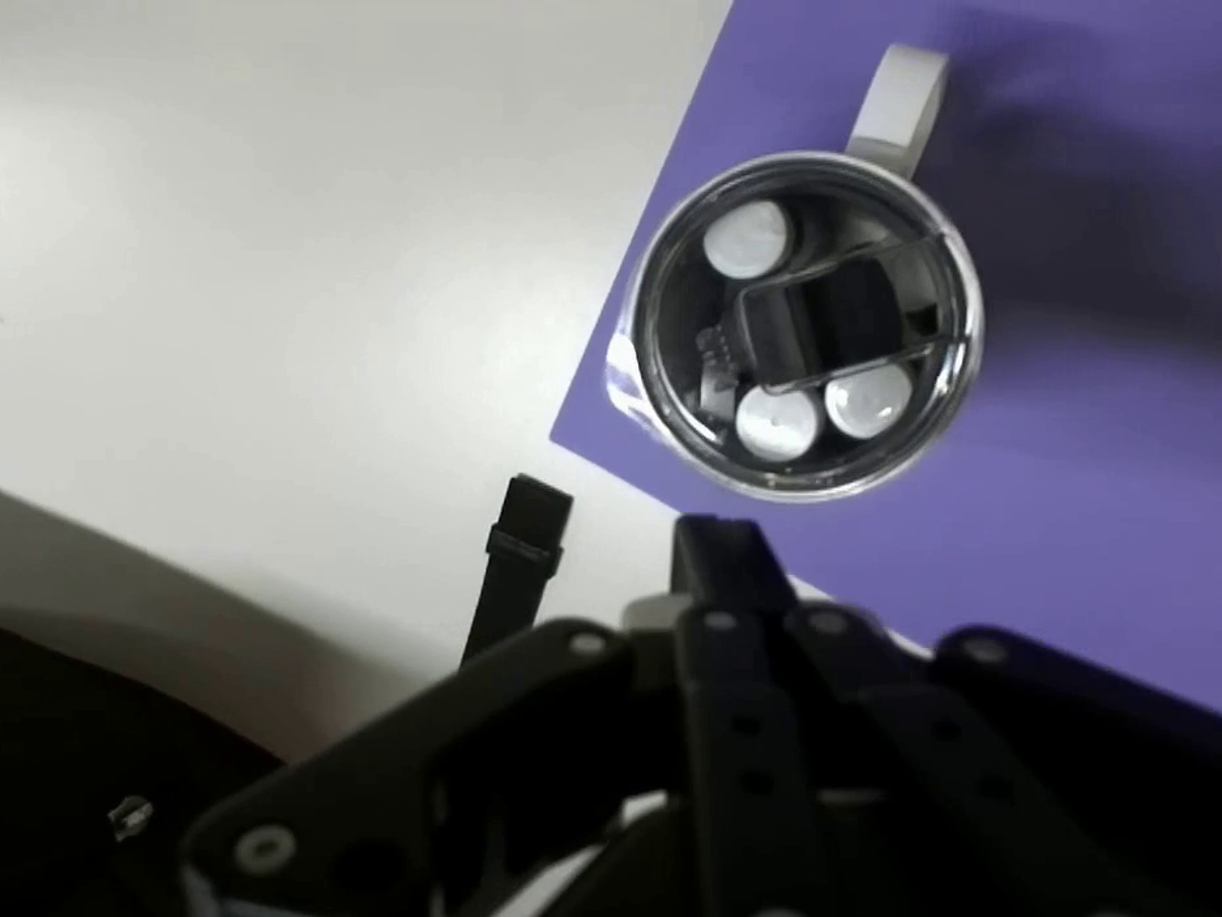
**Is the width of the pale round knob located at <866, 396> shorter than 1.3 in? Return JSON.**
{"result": true}

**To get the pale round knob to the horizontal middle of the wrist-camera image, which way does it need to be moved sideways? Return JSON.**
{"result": "left"}

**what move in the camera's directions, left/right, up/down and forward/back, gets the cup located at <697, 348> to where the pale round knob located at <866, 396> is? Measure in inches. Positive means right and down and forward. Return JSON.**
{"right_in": 1.3, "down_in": 0.6, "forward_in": -1.2}

